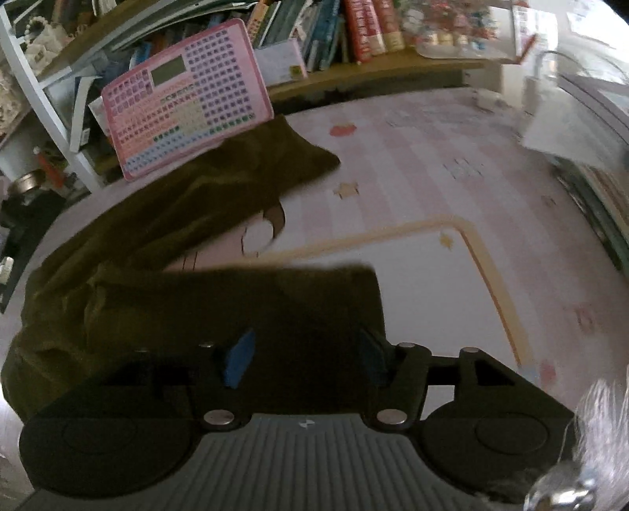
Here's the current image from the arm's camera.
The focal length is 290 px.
- depth reading for the point at (230,201): 298 mm
- 3D dist the point at (261,191) to the point at (450,482): 294 mm
- nearer to lens (the point at (235,214) / the point at (153,299)): the point at (153,299)
- dist the point at (380,38) to the point at (153,299): 590 mm
